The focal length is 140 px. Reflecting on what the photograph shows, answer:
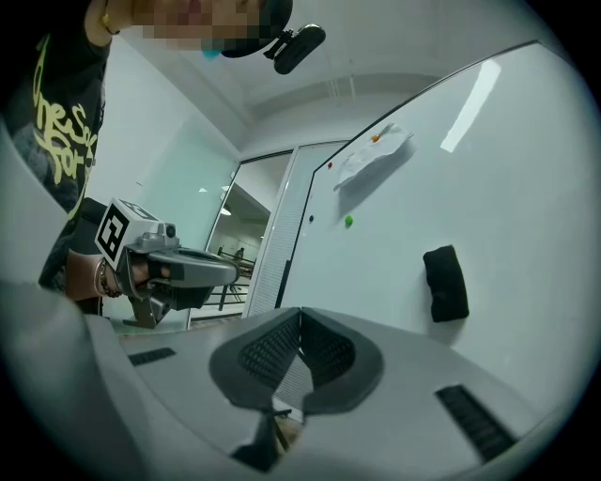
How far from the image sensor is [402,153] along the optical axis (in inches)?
11.55

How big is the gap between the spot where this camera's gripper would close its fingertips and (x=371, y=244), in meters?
0.283

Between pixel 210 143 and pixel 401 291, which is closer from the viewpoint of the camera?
pixel 401 291

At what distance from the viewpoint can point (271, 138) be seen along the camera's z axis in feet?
5.511

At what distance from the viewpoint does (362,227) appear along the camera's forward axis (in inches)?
14.23

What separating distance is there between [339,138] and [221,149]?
153.9 cm

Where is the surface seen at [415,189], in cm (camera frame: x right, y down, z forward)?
(25.2, -10.4, 24.9)

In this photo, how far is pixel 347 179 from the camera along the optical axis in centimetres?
40.3

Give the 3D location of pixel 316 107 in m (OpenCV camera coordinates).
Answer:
(0.249, -1.834, 1.589)

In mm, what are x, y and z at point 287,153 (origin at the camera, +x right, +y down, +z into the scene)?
(-126, -911, 1417)

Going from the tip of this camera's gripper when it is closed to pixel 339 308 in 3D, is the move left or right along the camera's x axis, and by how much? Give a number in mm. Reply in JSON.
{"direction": "right", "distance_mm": 111}

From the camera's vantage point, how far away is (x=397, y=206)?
28.2 centimetres

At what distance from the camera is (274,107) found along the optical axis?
167.1cm

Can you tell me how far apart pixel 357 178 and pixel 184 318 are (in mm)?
2004

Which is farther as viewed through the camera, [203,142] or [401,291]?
[203,142]

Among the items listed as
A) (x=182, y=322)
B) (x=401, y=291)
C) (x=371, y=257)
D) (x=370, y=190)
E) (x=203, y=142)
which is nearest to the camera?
(x=401, y=291)

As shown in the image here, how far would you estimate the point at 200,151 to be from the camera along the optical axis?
138.8 centimetres

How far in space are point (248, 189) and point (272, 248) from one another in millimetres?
1169

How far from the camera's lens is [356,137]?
0.500 meters

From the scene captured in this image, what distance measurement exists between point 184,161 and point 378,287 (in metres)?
2.021

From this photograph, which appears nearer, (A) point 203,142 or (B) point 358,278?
(B) point 358,278

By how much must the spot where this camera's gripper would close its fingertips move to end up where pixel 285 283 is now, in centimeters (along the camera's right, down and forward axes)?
(-6.2, 16.8, 55.1)

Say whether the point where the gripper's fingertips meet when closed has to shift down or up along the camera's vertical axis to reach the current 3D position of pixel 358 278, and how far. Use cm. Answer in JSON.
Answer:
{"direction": "down", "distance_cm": 4.8}

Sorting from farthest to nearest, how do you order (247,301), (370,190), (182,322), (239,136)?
(239,136), (182,322), (247,301), (370,190)

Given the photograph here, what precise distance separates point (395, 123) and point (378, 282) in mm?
481

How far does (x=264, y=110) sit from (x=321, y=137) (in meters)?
1.259

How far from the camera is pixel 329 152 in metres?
1.186
